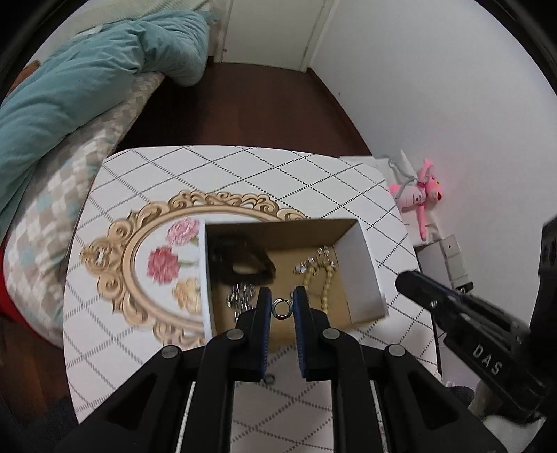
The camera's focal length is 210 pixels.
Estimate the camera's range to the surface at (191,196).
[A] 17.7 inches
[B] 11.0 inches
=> [B] 11.0 inches
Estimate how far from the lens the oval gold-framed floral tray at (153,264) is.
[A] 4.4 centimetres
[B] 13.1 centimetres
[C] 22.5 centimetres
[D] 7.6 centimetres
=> [C] 22.5 centimetres
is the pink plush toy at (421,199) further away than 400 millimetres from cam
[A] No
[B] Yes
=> [B] Yes
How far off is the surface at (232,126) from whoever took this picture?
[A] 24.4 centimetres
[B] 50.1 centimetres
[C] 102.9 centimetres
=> [C] 102.9 centimetres
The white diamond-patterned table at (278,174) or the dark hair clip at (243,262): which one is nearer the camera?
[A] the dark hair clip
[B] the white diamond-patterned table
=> [A] the dark hair clip
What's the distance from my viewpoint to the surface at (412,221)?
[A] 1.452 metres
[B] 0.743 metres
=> [B] 0.743 metres
